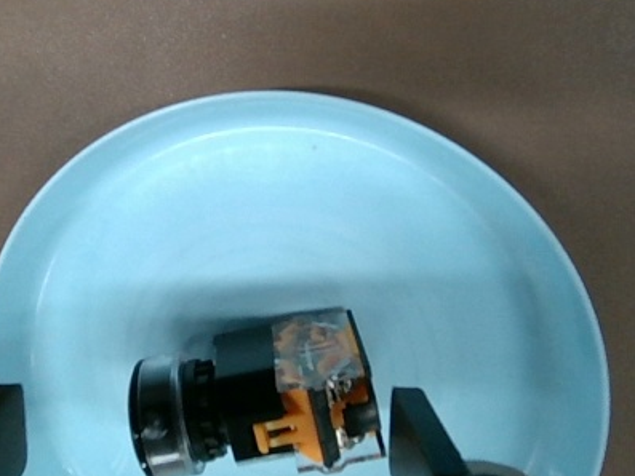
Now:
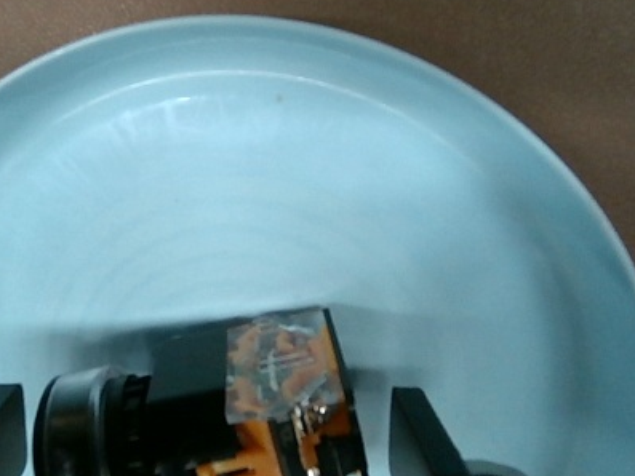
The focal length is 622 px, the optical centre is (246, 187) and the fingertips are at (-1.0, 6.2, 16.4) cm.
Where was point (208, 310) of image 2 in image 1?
[257, 306]
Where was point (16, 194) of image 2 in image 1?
[106, 218]
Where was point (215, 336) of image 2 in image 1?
[262, 330]
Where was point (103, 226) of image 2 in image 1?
[174, 242]
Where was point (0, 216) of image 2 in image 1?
[94, 234]
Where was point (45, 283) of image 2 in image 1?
[127, 286]
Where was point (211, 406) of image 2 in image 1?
[264, 380]
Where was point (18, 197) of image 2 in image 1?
[107, 220]
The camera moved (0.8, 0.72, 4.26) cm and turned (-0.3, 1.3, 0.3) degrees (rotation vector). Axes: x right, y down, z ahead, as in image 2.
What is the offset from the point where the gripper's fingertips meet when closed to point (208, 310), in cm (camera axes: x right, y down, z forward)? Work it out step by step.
Match in image 1: (257, 306)
Lens distortion: small
Corrected for the turn = (257, 306) rotated by (0.3, -1.3, -0.3) degrees = (243, 303)
Disparity in x = 243 - 208 = 35 px
Pixels from centre = 243 - 246 = -3 px
Depth = (focal length * move right - pixels from centre * move ahead) / disparity = (622 * 0.8 - (-3) * 4.26) / 35 = (497.6 - (-12.78)) / 35 = 510.38 / 35 = 14.6 cm
Right of the camera = (x - centre x) * depth / focal length = (208 - 246) * 14.6 / 622 = -0.9 cm
Down from the camera = (y - centre y) * depth / focal length = (310 - 187) * 14.6 / 622 = 2.9 cm
Offset = (right, down, depth) - fingertips = (-0.9, 2.9, 14.6) - (-1.0, 6.2, 16.4) = (0.1, -3.3, -1.8) cm
Would the fingertips close on that exact spot? no
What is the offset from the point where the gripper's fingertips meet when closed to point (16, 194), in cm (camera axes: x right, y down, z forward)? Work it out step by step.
Match in image 1: (106, 218)
Lens distortion: small
Corrected for the turn = (106, 218) rotated by (0.3, -1.3, -0.3) degrees = (91, 216)
Disparity in x = 91 - 16 = 75 px
Pixels from centre = 91 - 246 = -155 px
Depth = (focal length * move right - pixels from centre * move ahead) / disparity = (622 * 0.8 - (-155) * 4.26) / 75 = (497.6 - (-660.3)) / 75 = 1157.9 / 75 = 15.4 cm
Right of the camera = (x - centre x) * depth / focal length = (16 - 246) * 15.4 / 622 = -5.7 cm
Down from the camera = (y - centre y) * depth / focal length = (194 - 187) * 15.4 / 622 = 0.2 cm
Offset = (right, down, depth) - fingertips = (-5.7, 0.2, 15.4) - (-1.0, 6.2, 16.4) = (-4.7, -6.0, -1.0) cm
Would the fingertips close on that exact spot? no
